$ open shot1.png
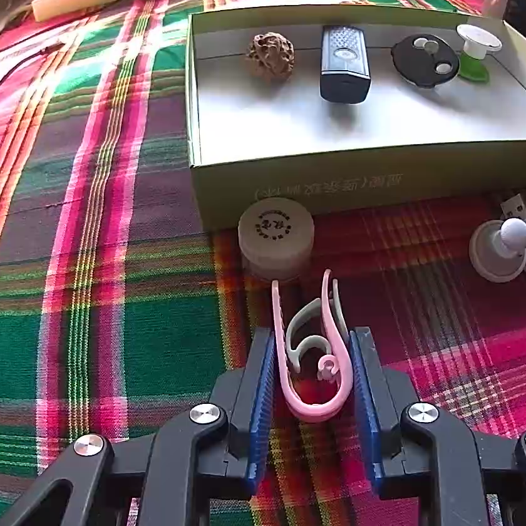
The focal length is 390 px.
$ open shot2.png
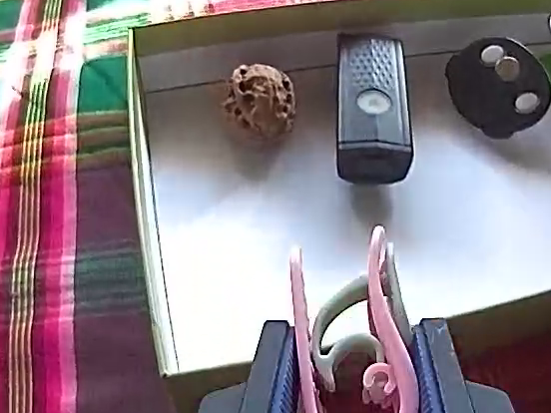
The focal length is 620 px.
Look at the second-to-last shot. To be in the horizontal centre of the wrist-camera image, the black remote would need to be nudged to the left.
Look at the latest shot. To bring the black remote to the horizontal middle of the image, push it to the left.
